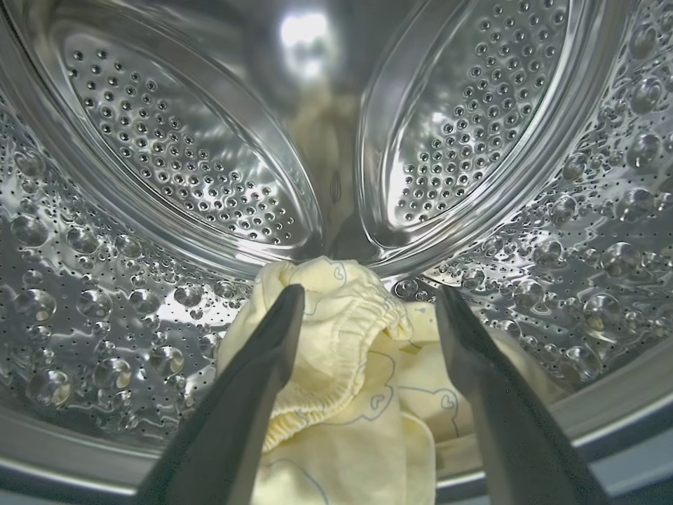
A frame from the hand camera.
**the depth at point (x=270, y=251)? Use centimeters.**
Around 42.8 centimeters.

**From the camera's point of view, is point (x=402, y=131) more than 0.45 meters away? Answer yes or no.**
No.

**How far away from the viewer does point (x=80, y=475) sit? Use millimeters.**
Around 160 millimeters.

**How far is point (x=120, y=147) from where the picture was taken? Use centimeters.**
Around 33.7 centimeters.

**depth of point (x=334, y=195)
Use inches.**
Around 14.9 inches.

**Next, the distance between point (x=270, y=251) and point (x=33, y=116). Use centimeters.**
Around 24.5 centimeters.

